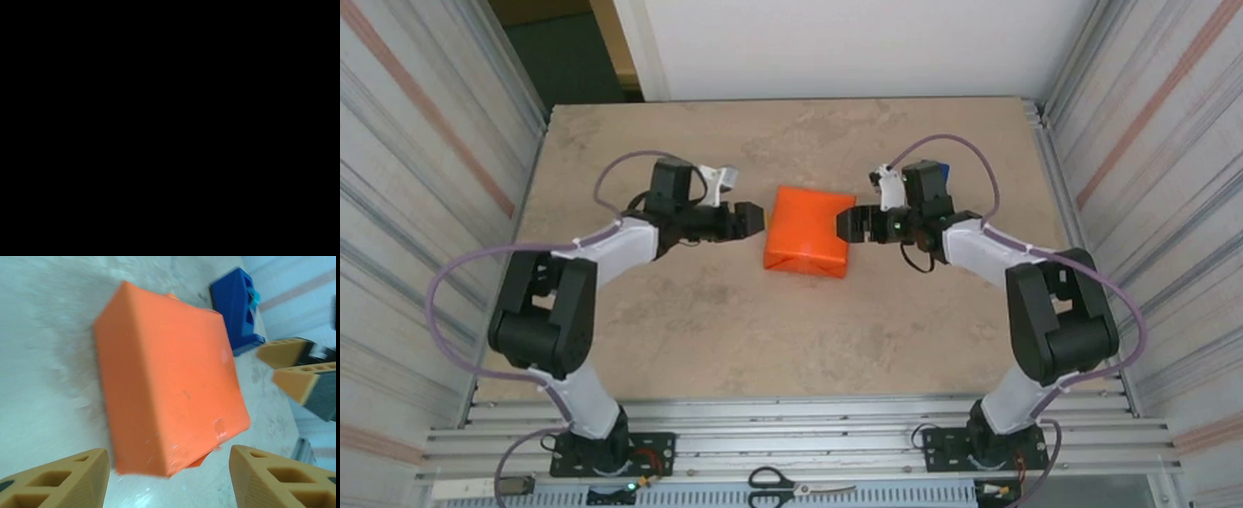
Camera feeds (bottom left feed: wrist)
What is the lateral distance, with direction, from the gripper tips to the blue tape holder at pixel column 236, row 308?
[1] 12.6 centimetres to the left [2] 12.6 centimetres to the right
2
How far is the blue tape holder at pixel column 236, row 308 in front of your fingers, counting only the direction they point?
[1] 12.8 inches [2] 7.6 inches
1
